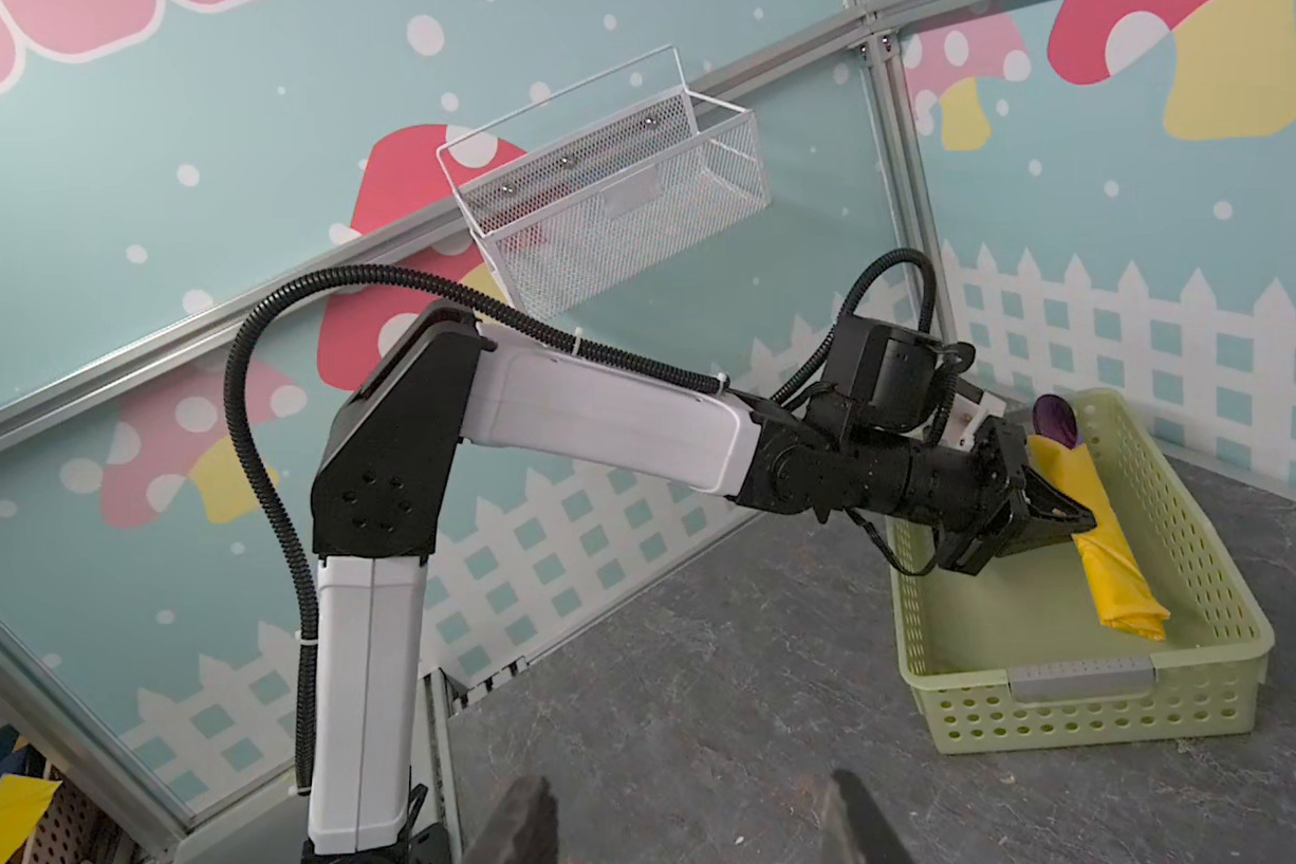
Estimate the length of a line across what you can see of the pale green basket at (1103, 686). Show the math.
True size ≈ 23.0 cm
Opposite edges: (918, 702), (1214, 530)
Size in the image = sqrt((1214 - 918)^2 + (702 - 530)^2) = 342 px
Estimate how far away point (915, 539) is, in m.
0.631
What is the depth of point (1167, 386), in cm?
67.8
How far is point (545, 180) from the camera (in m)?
0.693
